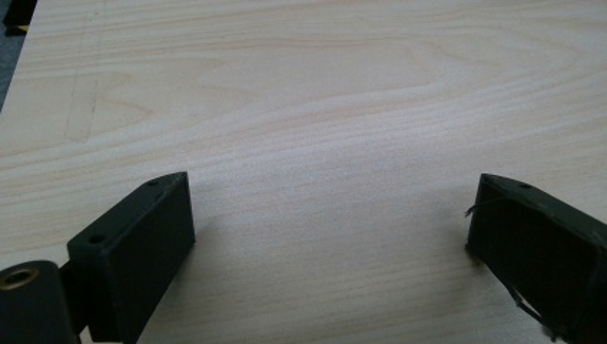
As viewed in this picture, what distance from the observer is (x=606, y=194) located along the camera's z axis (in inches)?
4.54
